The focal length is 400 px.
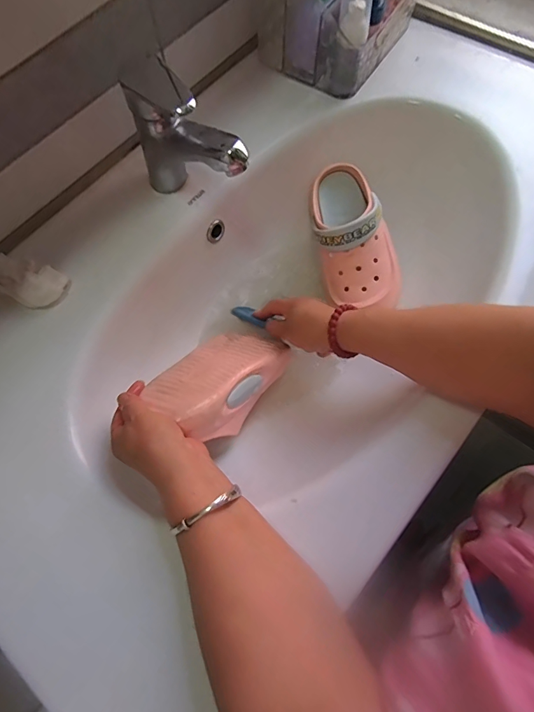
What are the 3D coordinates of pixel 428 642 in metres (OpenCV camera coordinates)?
(0.097, 0.176, 0.244)

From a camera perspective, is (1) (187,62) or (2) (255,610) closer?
(2) (255,610)

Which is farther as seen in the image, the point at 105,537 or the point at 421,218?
the point at 421,218

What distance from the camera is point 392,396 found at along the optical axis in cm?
41.3

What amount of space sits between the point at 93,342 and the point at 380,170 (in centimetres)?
43.5

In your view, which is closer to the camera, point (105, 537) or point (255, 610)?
point (255, 610)

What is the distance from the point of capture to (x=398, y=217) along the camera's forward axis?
586mm

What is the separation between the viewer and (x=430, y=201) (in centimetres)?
55.9

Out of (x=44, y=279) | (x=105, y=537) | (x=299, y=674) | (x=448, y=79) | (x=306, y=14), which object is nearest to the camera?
(x=299, y=674)

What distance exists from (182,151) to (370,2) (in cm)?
27.0

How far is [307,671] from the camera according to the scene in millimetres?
231

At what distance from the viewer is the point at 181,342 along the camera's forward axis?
49.0cm

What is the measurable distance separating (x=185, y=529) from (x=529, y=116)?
597 millimetres

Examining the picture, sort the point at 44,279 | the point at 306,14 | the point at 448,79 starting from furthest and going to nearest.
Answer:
the point at 448,79, the point at 306,14, the point at 44,279

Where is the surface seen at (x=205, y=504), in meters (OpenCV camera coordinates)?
(-0.047, 0.111, 0.292)

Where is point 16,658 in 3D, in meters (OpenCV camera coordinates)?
(-0.186, 0.224, 0.284)

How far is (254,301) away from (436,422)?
1.000ft

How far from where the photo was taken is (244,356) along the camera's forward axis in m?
0.45

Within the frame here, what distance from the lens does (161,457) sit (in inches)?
12.10

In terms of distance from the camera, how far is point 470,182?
524mm

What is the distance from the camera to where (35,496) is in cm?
33.4

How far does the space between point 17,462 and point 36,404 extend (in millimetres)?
56

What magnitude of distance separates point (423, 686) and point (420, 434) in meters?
0.18
